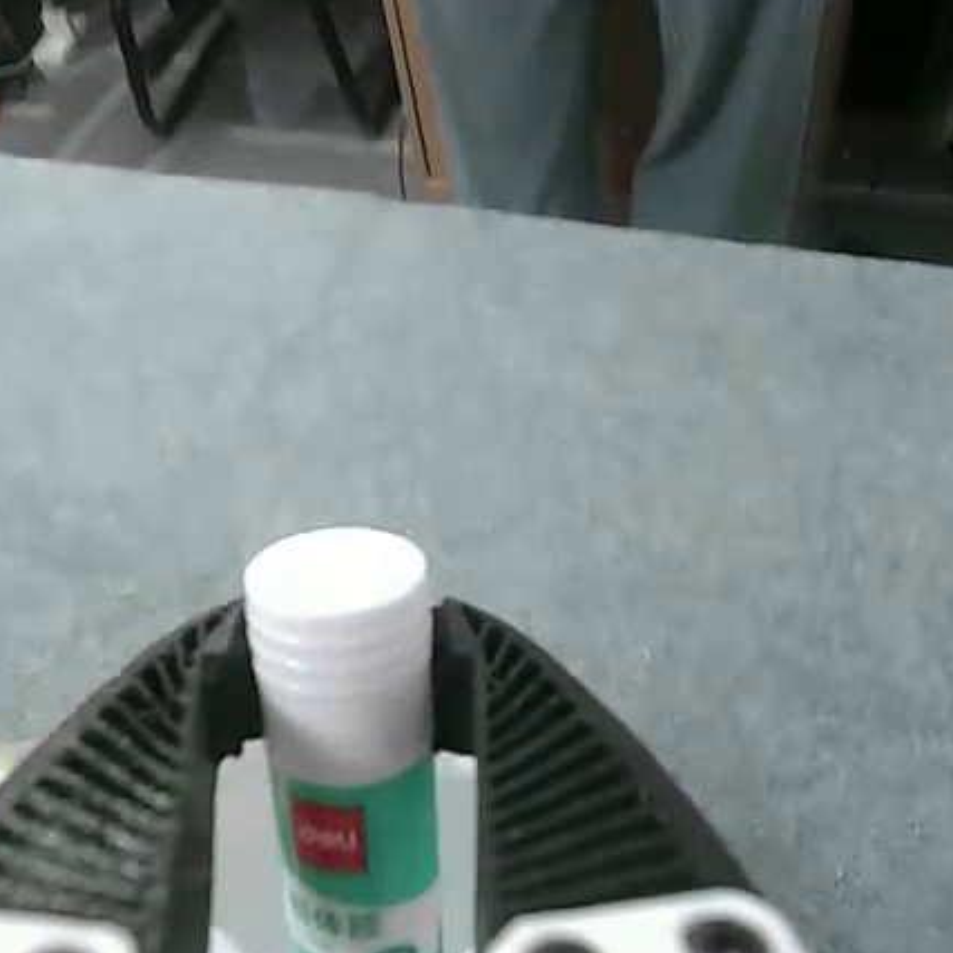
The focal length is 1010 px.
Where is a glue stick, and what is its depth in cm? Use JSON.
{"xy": [340, 597], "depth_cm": 11.4}
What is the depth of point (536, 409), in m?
0.480
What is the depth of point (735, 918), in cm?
7.6
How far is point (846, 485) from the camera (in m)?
0.426
